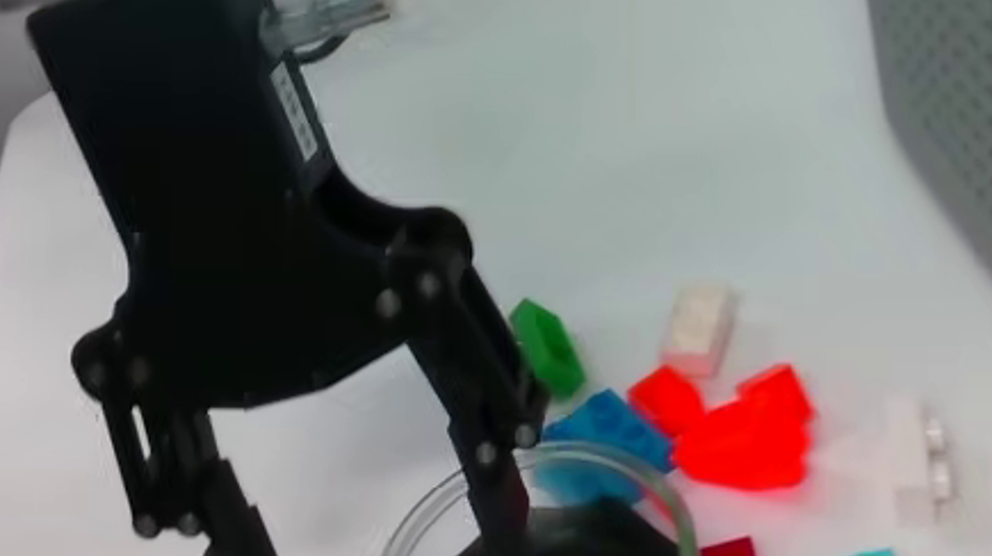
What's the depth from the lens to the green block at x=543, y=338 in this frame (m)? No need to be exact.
About 0.42 m from the camera.
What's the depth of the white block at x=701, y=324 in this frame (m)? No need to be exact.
About 0.42 m from the camera.
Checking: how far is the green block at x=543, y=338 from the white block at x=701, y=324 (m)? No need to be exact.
~0.05 m
